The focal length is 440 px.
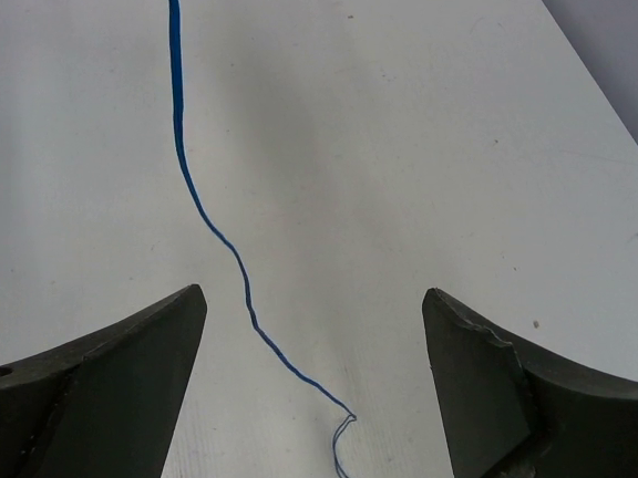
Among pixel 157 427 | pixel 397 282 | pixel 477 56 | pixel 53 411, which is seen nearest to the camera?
pixel 53 411

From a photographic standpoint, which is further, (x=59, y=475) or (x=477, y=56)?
(x=477, y=56)

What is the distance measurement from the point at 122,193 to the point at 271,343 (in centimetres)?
20.9

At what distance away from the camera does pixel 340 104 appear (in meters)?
0.490

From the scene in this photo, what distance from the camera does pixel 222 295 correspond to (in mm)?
385

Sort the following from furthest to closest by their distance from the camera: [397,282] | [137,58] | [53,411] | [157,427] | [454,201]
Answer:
[137,58], [454,201], [397,282], [157,427], [53,411]

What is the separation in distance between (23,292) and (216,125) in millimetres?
239

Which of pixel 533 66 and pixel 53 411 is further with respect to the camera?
pixel 533 66

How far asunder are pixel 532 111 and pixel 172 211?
0.417m

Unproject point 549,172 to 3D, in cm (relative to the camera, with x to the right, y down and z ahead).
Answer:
(25.2, -7.3, 46.5)

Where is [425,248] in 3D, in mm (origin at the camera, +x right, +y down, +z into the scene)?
(103, 9, 417)

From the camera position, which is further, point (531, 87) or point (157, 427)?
point (531, 87)

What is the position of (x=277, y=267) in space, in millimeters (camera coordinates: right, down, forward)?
(-38, 26, 400)

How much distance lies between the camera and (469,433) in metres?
0.098

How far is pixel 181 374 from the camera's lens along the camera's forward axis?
0.126 m

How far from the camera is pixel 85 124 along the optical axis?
0.458 metres

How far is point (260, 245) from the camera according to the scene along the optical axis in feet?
1.340

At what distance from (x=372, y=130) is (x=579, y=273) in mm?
257

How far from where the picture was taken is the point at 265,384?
13.93 inches

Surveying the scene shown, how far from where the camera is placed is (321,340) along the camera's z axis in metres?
0.372

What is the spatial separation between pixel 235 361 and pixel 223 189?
169mm

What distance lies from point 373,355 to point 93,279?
255 millimetres

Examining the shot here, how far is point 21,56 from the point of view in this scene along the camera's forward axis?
1.619ft
